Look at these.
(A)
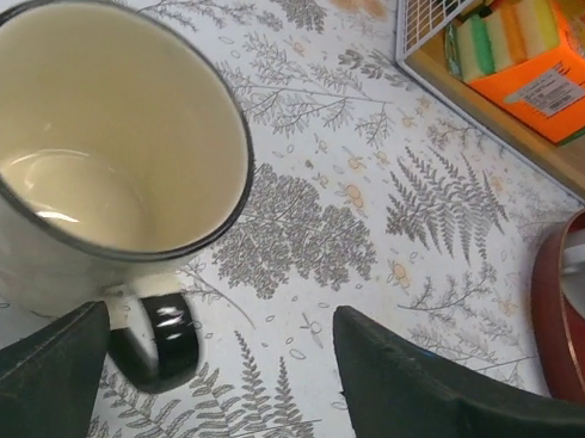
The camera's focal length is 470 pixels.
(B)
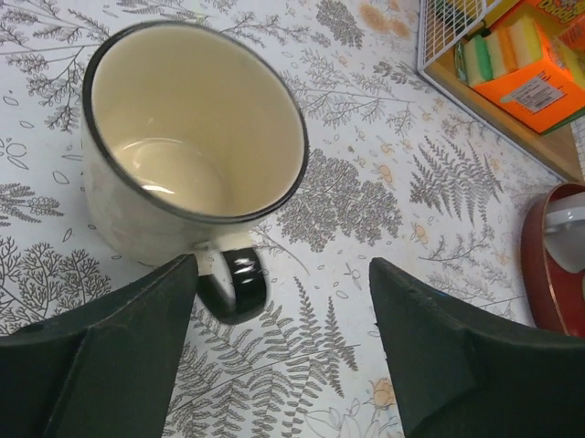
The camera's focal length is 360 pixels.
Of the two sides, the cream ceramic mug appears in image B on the left.
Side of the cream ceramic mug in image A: left.
